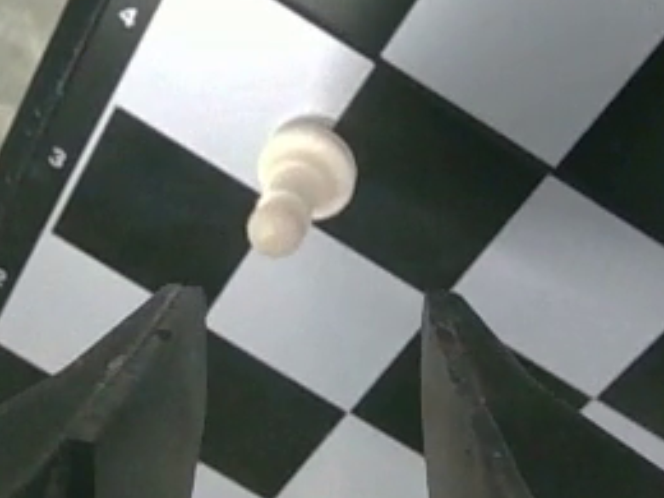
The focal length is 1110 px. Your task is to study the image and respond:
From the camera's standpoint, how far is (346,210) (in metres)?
0.182

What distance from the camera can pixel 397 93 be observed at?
0.168 meters

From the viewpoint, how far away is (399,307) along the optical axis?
7.51 inches

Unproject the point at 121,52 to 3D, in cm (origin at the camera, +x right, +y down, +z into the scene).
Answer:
(-3.4, -3.1, 17.5)

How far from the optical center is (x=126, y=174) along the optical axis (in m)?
0.189

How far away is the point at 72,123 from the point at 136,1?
0.088ft

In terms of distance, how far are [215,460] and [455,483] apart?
0.444ft

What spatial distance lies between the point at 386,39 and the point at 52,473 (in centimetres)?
9.7

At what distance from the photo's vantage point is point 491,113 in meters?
0.167

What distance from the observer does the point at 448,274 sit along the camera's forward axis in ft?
0.606

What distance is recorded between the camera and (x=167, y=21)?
0.171 m

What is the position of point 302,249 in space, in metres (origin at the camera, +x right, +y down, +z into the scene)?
(-0.005, 0.000, 0.189)

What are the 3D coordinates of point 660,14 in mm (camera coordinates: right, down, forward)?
(46, -33, 152)

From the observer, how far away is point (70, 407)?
0.328 ft

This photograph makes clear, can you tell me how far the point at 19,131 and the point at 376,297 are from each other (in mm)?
68

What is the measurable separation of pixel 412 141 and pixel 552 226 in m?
0.026

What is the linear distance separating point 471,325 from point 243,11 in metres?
0.067

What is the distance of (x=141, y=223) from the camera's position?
7.62 inches
